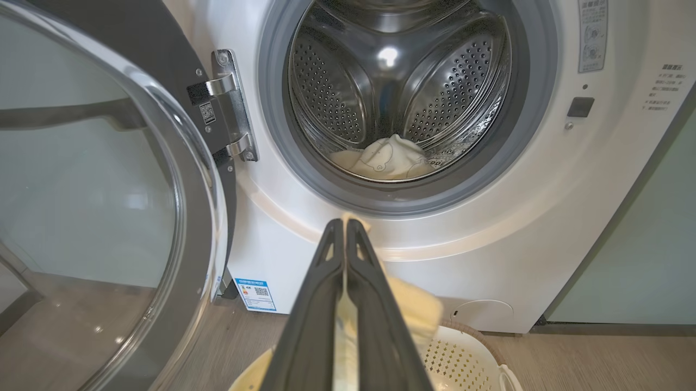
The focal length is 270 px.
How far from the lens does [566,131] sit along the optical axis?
0.297 meters

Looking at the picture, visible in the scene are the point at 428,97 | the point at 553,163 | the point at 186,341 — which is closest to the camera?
the point at 186,341

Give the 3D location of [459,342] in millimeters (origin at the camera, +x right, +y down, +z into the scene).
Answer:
(190, 254, 436)

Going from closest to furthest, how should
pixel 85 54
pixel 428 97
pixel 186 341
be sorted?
pixel 85 54 → pixel 186 341 → pixel 428 97

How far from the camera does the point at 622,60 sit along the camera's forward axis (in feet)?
0.800

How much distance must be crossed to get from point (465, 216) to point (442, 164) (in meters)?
0.095

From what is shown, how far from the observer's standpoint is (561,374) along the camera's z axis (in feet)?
1.593

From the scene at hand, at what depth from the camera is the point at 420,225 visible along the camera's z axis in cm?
41.3

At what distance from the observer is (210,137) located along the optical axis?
290 mm

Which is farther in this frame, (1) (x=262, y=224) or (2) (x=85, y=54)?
(1) (x=262, y=224)

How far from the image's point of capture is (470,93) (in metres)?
0.600

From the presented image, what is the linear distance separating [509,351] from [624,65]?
536 mm

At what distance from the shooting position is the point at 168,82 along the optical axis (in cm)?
23.1

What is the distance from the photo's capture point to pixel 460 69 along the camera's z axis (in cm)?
58.1

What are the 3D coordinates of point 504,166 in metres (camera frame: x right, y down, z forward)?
(0.204, -0.030, 0.335)

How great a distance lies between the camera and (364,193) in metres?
0.411

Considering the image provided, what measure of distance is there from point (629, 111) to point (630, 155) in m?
0.059

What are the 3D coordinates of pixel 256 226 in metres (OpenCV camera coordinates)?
(-0.143, 0.058, 0.434)

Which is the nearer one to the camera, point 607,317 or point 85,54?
point 85,54

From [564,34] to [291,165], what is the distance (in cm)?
33.7

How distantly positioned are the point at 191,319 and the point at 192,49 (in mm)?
248

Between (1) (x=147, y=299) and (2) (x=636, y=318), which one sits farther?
(2) (x=636, y=318)

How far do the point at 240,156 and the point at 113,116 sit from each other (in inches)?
6.77
